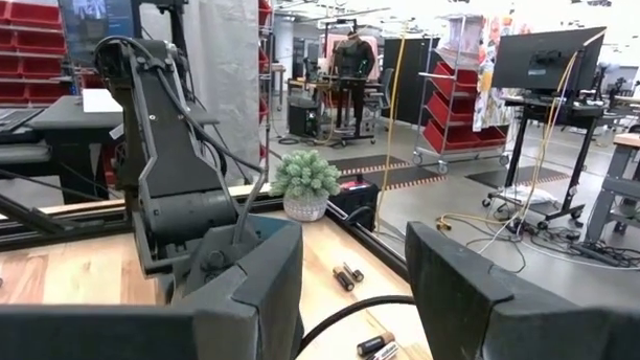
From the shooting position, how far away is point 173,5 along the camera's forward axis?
1206 millimetres

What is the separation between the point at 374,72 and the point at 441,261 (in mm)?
5078

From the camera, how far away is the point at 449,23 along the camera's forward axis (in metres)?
3.76

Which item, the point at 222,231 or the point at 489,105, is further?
the point at 489,105

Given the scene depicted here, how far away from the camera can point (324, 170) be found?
68.7cm

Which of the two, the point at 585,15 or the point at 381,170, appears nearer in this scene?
the point at 381,170

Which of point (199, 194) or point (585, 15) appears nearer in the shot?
point (199, 194)

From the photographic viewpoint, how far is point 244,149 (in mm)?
2399

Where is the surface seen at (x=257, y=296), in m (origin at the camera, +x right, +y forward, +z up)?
(-0.012, 0.063, -0.022)

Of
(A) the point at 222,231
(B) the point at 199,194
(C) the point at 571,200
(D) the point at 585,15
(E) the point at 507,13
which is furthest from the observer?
(D) the point at 585,15

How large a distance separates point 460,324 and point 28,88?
554.8 cm

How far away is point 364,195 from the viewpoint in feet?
7.20

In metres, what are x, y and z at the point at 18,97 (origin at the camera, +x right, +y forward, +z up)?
(-3.684, 4.094, 1.002)

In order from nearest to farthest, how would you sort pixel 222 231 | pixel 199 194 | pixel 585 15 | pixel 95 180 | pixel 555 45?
1. pixel 222 231
2. pixel 199 194
3. pixel 95 180
4. pixel 555 45
5. pixel 585 15

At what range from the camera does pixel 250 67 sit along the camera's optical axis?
7.359 feet

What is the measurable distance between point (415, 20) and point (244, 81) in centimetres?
337.1

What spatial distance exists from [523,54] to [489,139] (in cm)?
165.3

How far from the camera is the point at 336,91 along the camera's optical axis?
15.655 feet

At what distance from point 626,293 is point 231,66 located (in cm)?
282.4

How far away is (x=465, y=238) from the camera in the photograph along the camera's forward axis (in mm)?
2536

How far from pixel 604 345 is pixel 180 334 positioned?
0.05 meters

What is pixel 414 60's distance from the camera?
4369 millimetres

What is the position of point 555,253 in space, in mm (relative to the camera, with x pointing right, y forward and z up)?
(1719, 2440, -538)
